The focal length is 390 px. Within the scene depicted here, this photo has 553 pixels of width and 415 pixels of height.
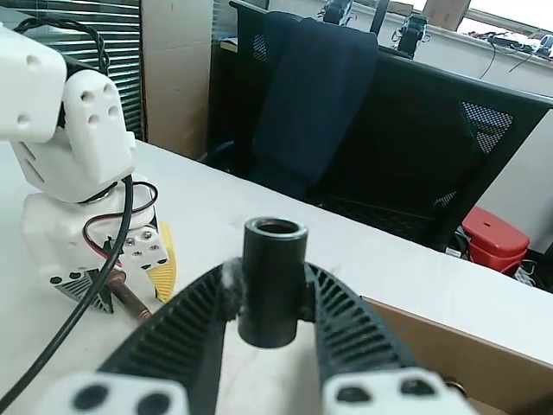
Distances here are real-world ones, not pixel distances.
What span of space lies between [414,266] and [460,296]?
0.188 ft

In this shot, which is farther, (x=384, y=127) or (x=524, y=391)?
(x=384, y=127)

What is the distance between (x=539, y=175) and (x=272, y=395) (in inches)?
103.12

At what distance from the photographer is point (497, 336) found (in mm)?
378

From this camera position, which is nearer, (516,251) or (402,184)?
(402,184)

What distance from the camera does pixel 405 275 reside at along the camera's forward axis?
43.3 centimetres

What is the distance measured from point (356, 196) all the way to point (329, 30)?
33.2cm

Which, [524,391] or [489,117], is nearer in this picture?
[524,391]

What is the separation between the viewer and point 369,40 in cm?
52.1

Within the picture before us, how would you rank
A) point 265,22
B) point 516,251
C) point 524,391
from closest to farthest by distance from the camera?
point 524,391, point 265,22, point 516,251

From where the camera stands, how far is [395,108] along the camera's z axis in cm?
59.2

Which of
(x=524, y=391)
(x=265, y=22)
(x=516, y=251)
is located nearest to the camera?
(x=524, y=391)

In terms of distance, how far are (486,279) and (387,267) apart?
0.431 ft

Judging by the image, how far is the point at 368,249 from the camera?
0.457 m

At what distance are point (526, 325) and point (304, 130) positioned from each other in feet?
1.177

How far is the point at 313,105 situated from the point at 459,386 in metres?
0.388

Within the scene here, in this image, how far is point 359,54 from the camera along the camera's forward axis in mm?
518

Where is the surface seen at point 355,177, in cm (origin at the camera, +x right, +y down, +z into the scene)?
(13.2, -5.5, 72.0)

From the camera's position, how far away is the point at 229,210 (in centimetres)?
44.0

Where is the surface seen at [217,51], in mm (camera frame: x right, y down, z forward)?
(-342, -800, 2000)

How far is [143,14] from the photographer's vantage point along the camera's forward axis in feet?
4.570

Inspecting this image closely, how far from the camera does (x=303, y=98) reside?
1.793 ft

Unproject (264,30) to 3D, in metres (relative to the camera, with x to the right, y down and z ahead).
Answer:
(-0.028, -0.257, 0.568)
